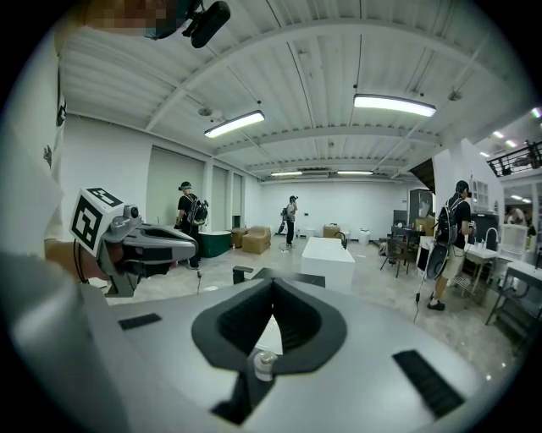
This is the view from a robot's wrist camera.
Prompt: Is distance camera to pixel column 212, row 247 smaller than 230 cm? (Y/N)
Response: N.

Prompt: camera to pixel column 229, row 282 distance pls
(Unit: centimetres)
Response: Around 213.2 cm.

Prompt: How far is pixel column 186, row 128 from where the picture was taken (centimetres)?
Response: 222.4 cm.

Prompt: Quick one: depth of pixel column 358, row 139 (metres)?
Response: Depth: 2.481 m.

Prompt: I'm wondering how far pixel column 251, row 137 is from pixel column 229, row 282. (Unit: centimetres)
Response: Around 325.2 cm.

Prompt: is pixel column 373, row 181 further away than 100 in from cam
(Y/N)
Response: Y.

